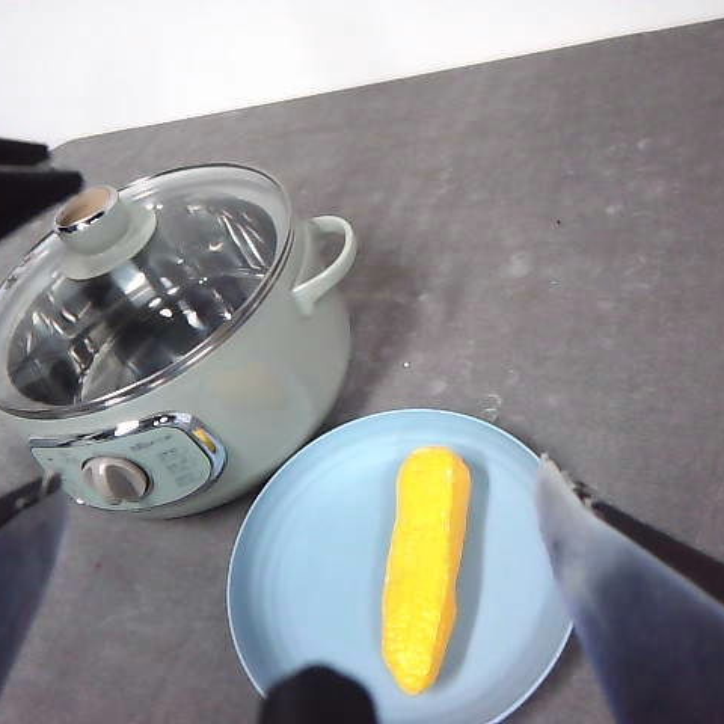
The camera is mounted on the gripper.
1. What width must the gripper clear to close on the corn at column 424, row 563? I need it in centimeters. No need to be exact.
The corn at column 424, row 563: about 4 cm.
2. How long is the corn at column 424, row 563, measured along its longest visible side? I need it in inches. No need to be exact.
Approximately 5 in.
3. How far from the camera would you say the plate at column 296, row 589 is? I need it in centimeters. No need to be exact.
Roughly 40 cm from the viewpoint.
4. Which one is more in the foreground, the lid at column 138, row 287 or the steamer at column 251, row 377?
Pretty sure it's the steamer.
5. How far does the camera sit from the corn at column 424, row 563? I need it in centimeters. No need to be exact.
35 cm or so.
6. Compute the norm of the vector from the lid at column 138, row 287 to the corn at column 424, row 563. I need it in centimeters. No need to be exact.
My estimate is 31 cm.
